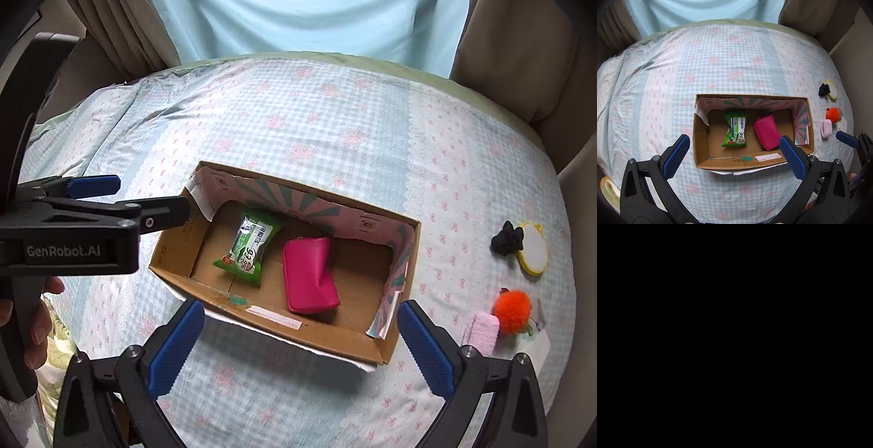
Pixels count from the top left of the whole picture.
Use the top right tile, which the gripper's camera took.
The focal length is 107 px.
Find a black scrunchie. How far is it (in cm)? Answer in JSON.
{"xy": [824, 89], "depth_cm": 36.4}
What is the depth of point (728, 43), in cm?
42.6
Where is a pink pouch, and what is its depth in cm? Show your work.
Pixel: (767, 132)
Edge pixels: (757, 137), (777, 128)
Span in the image = sqrt((777 - 757)^2 + (137 - 128)^2) = 22 px
Actual span ≈ 6.3 cm
Distance = focal length * actual span / span in the image = 107 * 6.3 / 22 = 30.6 cm
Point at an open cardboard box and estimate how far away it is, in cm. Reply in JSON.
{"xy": [700, 138], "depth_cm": 24.5}
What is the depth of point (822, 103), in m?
0.377
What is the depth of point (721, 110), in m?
0.329
